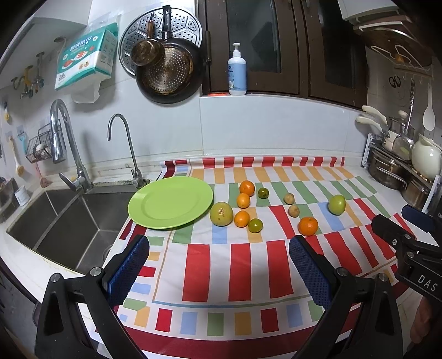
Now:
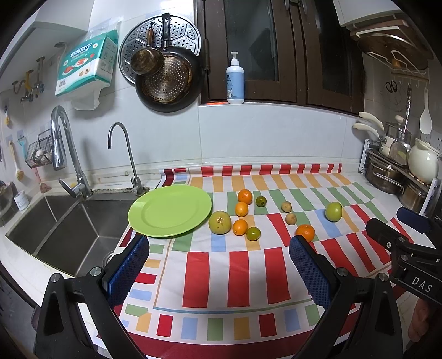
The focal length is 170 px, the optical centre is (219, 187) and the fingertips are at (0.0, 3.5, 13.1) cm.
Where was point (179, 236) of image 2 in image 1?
[179, 228]
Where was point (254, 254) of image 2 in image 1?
[256, 246]
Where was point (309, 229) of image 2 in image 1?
[312, 221]
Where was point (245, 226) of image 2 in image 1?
[247, 217]
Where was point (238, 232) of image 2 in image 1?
[240, 223]
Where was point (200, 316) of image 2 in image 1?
[200, 310]
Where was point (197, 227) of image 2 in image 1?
[198, 219]
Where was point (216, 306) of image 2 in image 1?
[216, 301]
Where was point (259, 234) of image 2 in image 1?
[262, 226]
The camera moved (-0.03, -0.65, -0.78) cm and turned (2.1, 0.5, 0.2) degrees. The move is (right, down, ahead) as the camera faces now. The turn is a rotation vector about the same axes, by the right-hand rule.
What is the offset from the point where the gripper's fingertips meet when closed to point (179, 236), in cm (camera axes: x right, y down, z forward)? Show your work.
In image 1: (179, 228)
Lens distortion: small
With the camera's turn undone = (179, 228) rotated by (-2.1, -0.5, -0.2) degrees = (177, 235)
Shift in x = 177 - 179 = -2 px, too small to triangulate
Depth ~ 35.1 cm
Right of the camera ~ -8.5 cm
Down from the camera ~ 10.6 cm
From the fingertips = (right, down, depth) - fingertips = (-8.5, 10.6, 35.1) - (0.0, 3.5, 13.1) = (-8.5, 7.1, 22.0) cm
Between the fingers? no
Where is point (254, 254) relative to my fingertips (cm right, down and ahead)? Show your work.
In image 1: (256, 246)
Lens distortion: small
With the camera's turn undone = (256, 246) rotated by (-2.1, -0.5, -0.2) degrees = (255, 253)
Shift in x = 255 - 254 = 1 px, too small to triangulate
Depth ~ 30.2 cm
Right of the camera ~ 6.7 cm
Down from the camera ~ 12.7 cm
From the fingertips = (right, down, depth) - fingertips = (6.7, 12.7, 30.2) - (0.0, 3.5, 13.1) = (6.7, 9.2, 17.1) cm
Between the fingers? no
